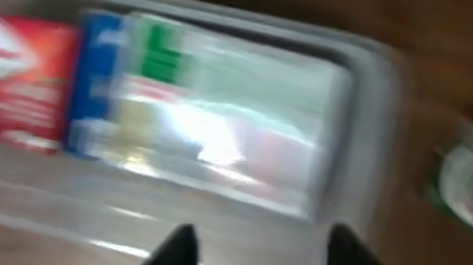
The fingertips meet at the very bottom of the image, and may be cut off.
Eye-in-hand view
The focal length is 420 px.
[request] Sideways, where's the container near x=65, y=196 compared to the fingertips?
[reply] 144 mm left
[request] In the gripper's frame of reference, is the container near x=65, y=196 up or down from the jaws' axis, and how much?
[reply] 117 mm down
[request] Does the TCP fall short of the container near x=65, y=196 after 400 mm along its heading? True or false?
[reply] false
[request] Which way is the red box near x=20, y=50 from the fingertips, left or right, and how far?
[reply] 156 mm left
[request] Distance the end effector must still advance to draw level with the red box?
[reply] about 184 mm
